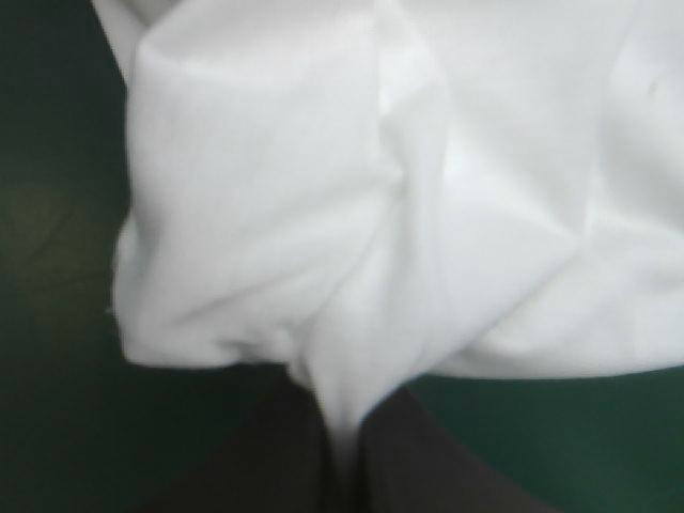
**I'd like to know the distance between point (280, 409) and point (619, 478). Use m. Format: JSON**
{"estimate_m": 0.161}

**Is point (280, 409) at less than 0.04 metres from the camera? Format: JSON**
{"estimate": false}

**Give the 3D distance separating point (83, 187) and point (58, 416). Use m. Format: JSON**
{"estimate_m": 0.071}

